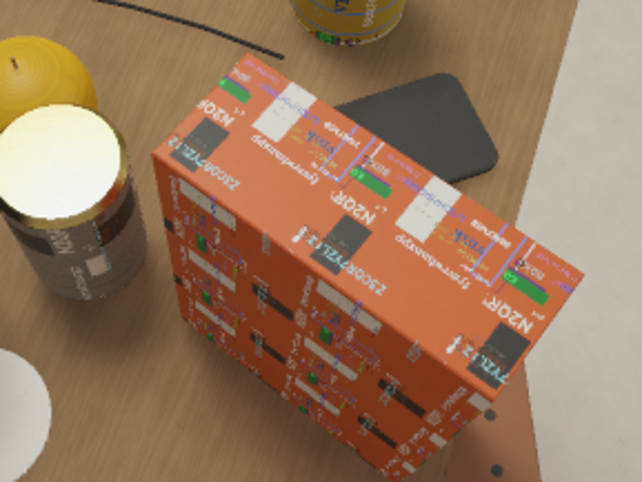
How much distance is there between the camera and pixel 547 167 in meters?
1.504

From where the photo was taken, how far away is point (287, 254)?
1.074 ft

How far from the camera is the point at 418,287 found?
324mm

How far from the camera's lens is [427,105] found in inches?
22.99

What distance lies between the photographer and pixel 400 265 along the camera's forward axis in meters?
0.327

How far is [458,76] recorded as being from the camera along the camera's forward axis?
0.605 m

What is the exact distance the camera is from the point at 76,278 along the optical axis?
47.9cm

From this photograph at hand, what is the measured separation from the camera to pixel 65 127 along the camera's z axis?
43.9cm

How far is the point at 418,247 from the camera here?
1.083 feet
